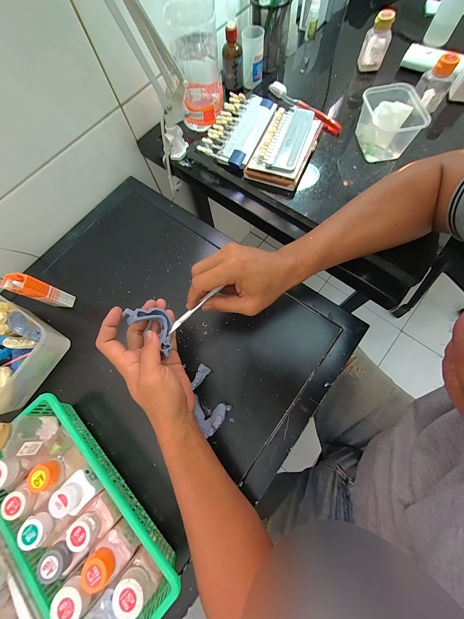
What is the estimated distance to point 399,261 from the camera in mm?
329

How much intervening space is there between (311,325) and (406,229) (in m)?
0.186

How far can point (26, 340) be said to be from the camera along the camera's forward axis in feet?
1.226

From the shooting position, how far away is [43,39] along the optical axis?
0.569 m

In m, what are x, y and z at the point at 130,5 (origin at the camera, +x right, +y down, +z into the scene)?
(-0.126, -0.378, 0.277)

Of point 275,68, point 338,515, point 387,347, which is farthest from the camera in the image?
point 387,347

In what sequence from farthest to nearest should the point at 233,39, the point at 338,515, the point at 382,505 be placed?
the point at 233,39
the point at 338,515
the point at 382,505

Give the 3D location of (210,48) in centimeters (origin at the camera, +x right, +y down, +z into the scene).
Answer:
(-3.9, -46.3, 39.5)

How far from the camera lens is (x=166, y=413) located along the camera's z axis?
256mm

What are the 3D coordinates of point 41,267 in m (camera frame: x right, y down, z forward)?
(-0.401, -0.088, 0.466)

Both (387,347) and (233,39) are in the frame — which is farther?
(387,347)

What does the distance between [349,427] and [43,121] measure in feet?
3.802

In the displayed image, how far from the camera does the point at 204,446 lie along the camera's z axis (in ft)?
0.932

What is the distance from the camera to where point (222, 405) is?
1.106 ft

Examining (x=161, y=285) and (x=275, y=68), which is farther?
(x=275, y=68)

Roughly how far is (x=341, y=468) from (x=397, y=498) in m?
0.159

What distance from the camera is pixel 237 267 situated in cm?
25.4

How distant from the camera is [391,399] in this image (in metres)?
0.447

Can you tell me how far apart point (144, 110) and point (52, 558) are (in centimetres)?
74.2

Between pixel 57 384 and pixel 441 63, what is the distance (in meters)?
0.853

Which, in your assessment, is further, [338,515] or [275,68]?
[275,68]

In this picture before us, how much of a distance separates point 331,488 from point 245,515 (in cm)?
23.7

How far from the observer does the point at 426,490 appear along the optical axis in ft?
0.841
